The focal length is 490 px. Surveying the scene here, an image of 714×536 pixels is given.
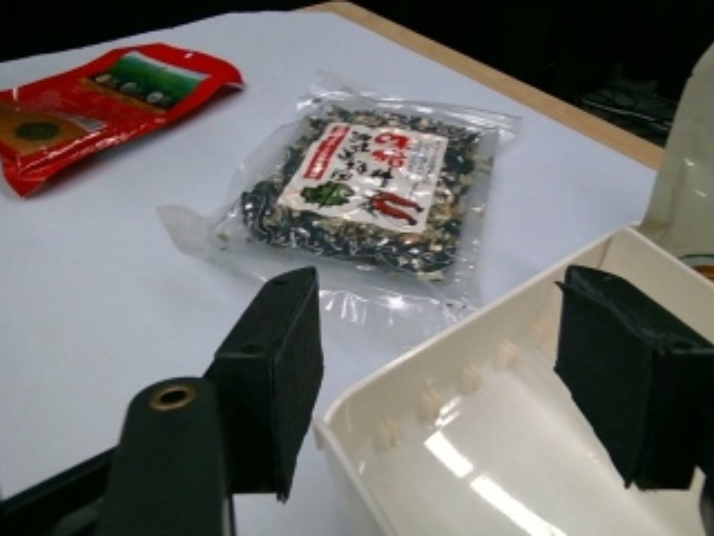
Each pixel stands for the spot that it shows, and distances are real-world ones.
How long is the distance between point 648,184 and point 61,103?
495 millimetres

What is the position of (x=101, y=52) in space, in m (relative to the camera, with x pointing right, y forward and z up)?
(-0.265, 0.529, 0.226)

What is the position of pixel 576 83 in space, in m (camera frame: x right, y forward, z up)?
(0.818, 1.731, 0.685)

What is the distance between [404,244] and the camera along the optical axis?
0.994 ft

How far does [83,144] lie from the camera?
38.1 centimetres

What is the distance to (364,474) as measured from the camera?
216 mm

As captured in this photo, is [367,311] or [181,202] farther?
[181,202]

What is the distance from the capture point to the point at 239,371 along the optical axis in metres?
0.071

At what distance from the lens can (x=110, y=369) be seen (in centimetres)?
26.3

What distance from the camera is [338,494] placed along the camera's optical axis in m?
0.213

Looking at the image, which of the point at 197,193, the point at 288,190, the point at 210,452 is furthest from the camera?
the point at 197,193

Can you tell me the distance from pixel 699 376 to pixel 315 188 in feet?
0.957

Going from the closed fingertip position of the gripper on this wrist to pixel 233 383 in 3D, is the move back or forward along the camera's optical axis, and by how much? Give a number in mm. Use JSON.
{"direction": "back", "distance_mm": 40}

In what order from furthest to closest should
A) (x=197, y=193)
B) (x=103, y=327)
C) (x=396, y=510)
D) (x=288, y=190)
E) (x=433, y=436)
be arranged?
(x=197, y=193), (x=288, y=190), (x=103, y=327), (x=433, y=436), (x=396, y=510)

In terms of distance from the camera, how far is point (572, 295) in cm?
9.2

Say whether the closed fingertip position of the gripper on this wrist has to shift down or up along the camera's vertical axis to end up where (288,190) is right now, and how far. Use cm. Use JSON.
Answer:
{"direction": "up", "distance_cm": 5.9}

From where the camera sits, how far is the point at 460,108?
0.424 m

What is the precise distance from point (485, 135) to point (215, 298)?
248 millimetres

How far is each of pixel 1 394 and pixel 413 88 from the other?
401 mm

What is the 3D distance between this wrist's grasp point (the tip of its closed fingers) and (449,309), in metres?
0.170

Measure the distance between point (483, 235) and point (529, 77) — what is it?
1484 mm

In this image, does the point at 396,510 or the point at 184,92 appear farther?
the point at 184,92

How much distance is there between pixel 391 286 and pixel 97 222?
0.685 ft

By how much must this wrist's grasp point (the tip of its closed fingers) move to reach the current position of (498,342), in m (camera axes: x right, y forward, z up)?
(0.053, 0.127, -0.031)

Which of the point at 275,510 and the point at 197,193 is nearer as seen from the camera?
the point at 275,510

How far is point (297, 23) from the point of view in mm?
595

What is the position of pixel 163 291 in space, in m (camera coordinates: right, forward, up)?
(-0.114, 0.300, -0.014)
